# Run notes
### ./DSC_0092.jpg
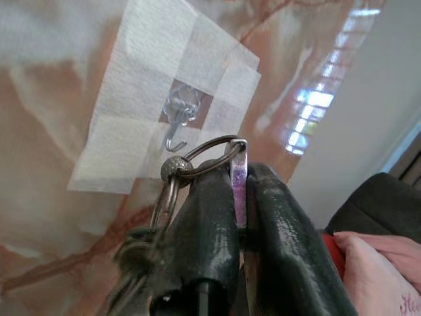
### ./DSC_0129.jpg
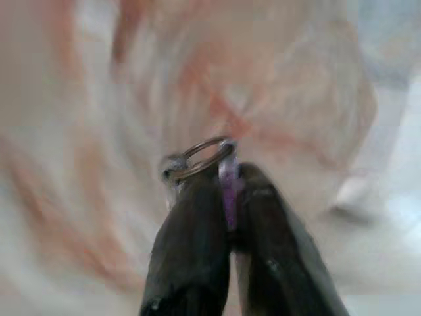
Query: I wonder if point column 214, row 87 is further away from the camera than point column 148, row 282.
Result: Yes
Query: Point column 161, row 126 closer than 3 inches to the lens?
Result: No
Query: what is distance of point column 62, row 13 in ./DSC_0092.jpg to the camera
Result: 3.8 inches
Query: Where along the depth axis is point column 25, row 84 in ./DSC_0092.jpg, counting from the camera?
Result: 4.0 inches
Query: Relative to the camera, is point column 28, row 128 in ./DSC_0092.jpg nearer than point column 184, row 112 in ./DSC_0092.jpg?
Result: Yes
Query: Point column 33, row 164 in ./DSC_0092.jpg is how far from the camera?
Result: 4.6 inches
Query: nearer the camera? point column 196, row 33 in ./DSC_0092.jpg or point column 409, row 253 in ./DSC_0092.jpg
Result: Point column 196, row 33 in ./DSC_0092.jpg
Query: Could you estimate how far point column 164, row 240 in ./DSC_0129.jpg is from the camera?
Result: 2.5 inches
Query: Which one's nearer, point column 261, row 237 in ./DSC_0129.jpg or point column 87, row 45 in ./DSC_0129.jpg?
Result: Point column 261, row 237 in ./DSC_0129.jpg
